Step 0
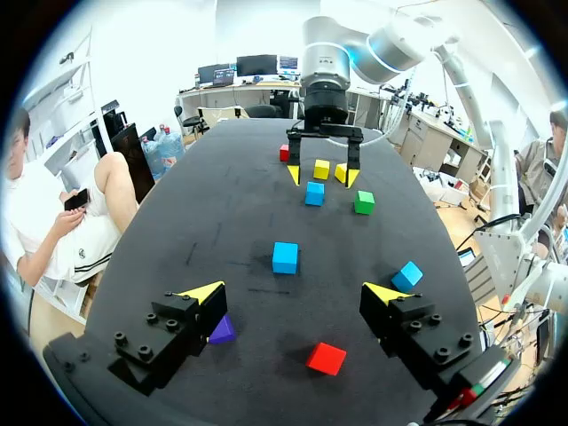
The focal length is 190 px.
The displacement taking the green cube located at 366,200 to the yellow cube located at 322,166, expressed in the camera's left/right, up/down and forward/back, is 0.067 m to the left, 0.077 m up and 0.067 m forward.
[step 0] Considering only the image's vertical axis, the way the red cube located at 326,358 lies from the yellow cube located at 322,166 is down.
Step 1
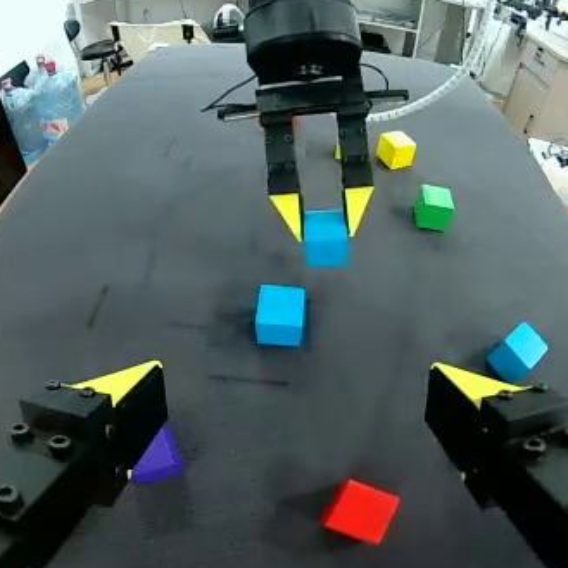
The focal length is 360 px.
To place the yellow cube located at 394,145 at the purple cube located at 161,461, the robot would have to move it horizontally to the left in the image.
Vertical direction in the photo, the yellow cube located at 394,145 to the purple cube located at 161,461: down.
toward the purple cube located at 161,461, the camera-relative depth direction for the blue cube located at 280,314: closer
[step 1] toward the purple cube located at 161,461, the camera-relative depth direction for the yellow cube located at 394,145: closer
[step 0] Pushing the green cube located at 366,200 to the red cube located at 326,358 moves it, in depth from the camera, closer
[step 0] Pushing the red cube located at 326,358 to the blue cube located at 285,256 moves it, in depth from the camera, farther
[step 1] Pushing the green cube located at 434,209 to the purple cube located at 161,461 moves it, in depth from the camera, closer
